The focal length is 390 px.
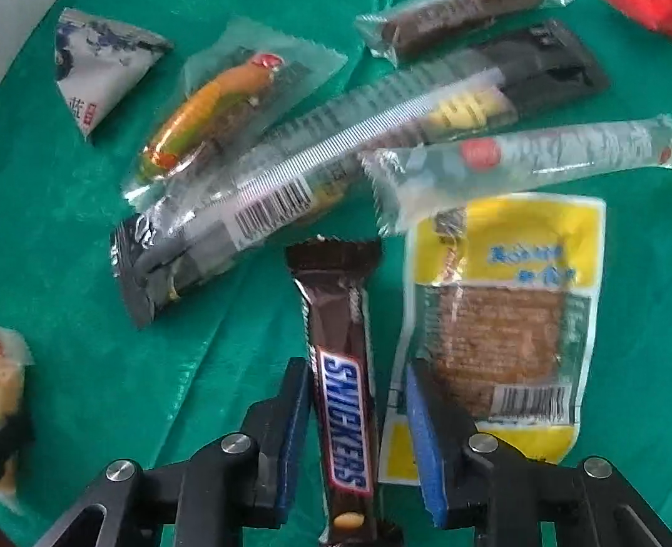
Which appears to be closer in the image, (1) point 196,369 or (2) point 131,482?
(2) point 131,482

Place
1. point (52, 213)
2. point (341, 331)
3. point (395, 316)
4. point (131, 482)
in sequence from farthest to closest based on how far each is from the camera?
point (52, 213)
point (395, 316)
point (341, 331)
point (131, 482)

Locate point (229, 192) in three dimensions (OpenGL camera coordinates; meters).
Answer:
(-0.038, 0.029, -0.133)

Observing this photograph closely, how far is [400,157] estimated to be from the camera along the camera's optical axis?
0.124 metres

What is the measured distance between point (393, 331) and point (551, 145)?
0.089 m

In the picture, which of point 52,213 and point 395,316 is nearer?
point 395,316

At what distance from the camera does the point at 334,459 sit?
105mm

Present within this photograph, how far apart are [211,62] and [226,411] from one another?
15.1 cm

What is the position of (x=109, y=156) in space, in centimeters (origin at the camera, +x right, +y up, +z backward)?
(-10.7, 5.4, -15.5)

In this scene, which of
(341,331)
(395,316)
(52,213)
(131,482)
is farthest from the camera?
(52,213)

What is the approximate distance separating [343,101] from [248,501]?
0.133 metres

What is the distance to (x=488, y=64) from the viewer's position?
0.443 ft

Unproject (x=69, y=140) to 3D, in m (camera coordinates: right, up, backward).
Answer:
(-0.140, 0.069, -0.160)

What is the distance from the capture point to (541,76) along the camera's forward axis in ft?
0.441

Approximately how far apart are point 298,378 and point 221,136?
9.5 cm

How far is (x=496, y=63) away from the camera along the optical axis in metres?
0.135

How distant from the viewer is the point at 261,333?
5.40 inches

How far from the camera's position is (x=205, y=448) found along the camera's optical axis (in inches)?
2.97

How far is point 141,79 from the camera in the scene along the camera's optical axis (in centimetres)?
15.9

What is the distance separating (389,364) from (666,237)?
13.6cm

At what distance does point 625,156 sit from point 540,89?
0.046m

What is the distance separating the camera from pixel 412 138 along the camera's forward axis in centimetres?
13.0

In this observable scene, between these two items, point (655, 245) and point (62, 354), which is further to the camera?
point (62, 354)
